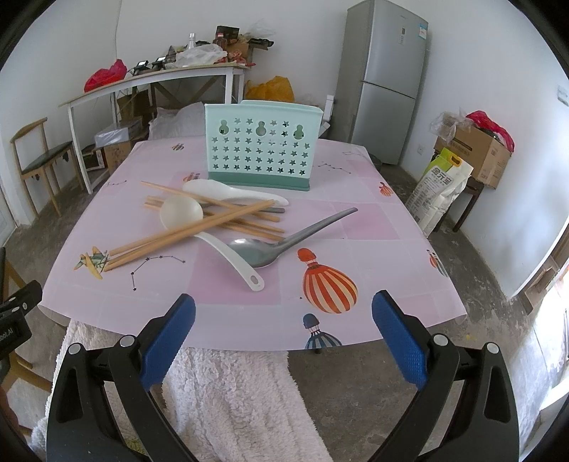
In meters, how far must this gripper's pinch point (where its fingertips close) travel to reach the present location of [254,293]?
0.094

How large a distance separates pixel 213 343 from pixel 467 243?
165.2 centimetres

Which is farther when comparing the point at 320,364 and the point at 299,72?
the point at 299,72

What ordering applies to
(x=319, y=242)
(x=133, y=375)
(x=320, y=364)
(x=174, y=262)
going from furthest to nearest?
(x=320, y=364) → (x=319, y=242) → (x=174, y=262) → (x=133, y=375)

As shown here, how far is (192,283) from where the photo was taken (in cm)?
21.5

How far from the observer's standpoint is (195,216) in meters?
0.275

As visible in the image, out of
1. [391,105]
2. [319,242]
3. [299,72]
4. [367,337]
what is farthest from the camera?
[299,72]

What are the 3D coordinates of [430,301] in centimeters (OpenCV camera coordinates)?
(18.6, 8.3, 21.9)

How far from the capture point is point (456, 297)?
223 millimetres

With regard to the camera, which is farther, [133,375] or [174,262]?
[174,262]

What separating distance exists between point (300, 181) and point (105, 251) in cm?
33.0

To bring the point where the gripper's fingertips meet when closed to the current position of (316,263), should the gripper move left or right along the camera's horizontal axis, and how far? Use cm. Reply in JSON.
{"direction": "right", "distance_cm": 3.9}

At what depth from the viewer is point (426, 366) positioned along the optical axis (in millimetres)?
53

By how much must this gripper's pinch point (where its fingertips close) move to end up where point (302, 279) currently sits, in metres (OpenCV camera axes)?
(0.021, 0.011, 0.105)

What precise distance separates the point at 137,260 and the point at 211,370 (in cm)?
15.9

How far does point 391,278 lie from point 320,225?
0.114 m

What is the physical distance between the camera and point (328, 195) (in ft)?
1.237

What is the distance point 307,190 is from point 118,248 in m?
0.315

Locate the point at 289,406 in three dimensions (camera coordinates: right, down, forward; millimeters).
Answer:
(7, 159, 157)

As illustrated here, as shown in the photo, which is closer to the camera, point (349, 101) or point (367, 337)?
point (367, 337)

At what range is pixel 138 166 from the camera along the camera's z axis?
0.417 metres

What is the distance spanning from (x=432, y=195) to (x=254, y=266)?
1.193 metres

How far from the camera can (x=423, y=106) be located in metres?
1.447

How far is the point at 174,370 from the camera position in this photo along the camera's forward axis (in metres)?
0.149

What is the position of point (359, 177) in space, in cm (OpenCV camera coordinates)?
(17.2, -12.8, 45.4)

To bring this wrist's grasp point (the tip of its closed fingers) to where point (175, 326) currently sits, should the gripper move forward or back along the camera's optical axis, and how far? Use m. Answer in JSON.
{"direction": "back", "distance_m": 0.047}

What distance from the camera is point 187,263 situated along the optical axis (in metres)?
0.234
